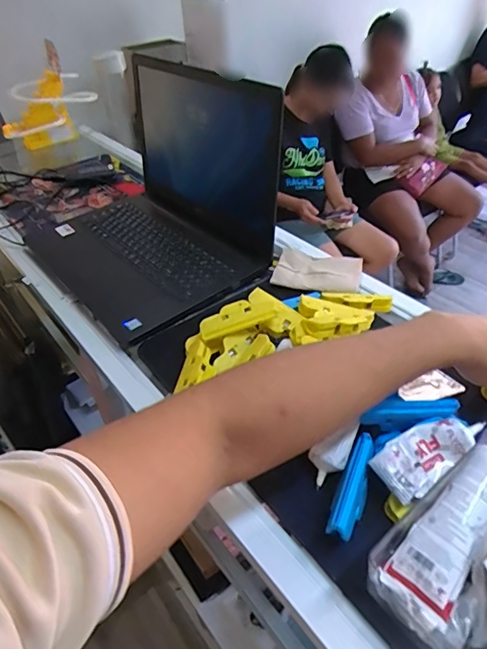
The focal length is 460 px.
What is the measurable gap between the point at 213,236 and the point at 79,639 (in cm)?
62.6

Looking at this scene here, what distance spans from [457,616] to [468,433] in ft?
0.507

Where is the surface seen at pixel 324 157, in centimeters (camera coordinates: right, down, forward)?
(32.3, -66.8, 185.1)

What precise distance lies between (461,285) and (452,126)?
89.0 cm

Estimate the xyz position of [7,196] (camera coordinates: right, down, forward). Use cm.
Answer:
(-46.3, -25.0, 90.5)

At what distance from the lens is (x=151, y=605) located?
1.328 m

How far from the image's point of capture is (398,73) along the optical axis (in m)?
1.801

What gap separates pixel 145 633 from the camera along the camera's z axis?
4.192 feet

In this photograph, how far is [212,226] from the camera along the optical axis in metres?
0.769

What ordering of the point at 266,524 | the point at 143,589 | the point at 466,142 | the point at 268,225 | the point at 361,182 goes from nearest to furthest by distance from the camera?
the point at 266,524, the point at 268,225, the point at 143,589, the point at 361,182, the point at 466,142

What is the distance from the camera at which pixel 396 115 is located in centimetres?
190.9

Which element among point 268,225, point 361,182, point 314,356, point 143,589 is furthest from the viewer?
point 361,182

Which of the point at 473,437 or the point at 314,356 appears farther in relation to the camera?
the point at 473,437

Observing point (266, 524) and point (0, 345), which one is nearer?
point (266, 524)

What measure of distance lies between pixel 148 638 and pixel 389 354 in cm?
128.1

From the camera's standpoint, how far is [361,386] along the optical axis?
368mm

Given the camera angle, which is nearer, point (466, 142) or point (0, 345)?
point (0, 345)

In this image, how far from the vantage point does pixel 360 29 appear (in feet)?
6.777

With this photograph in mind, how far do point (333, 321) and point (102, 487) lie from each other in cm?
37.1

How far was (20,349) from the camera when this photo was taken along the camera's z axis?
1.173m

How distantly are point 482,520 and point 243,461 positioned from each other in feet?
0.639

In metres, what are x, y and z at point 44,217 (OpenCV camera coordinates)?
(-0.378, -0.203, 0.878)

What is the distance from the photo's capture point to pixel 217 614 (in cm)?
104.5
